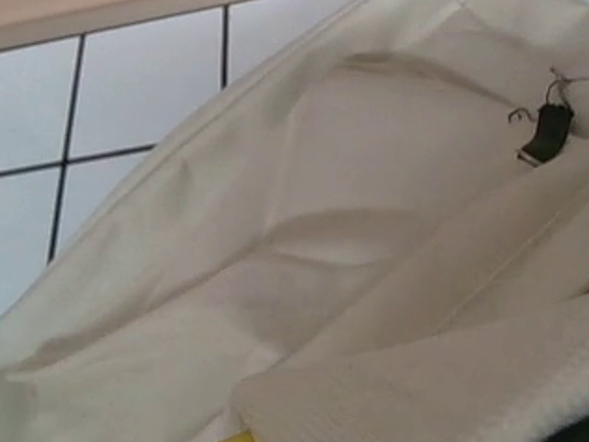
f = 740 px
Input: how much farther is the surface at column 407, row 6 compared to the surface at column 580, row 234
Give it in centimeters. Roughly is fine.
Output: 8 cm
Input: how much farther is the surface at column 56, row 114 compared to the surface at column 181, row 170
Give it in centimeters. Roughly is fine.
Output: 7 cm
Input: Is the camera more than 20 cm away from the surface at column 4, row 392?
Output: Yes
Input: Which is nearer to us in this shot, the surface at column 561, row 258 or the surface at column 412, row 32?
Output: The surface at column 561, row 258
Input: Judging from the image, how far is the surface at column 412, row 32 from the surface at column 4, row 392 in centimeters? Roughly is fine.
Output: 28 cm
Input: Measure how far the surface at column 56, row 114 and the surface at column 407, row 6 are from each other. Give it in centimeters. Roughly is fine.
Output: 23 cm
